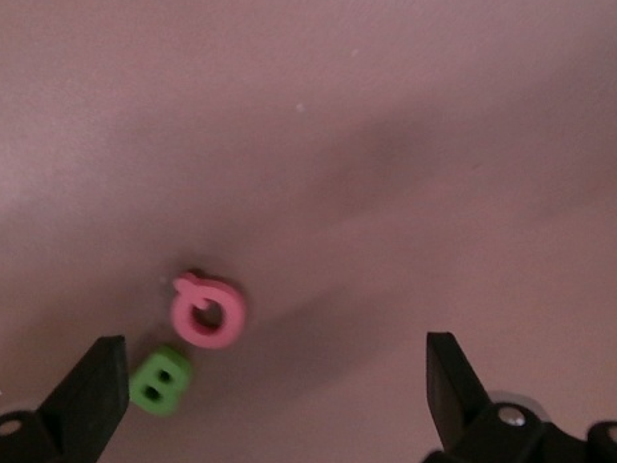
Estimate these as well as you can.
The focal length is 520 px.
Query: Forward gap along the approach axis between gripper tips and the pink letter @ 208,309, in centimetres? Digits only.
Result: 8.1
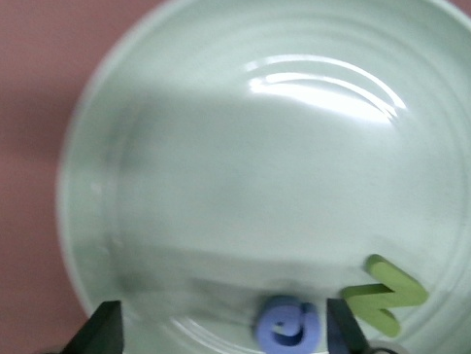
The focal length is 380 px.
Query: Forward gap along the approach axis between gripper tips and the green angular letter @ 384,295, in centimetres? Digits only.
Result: 0.5
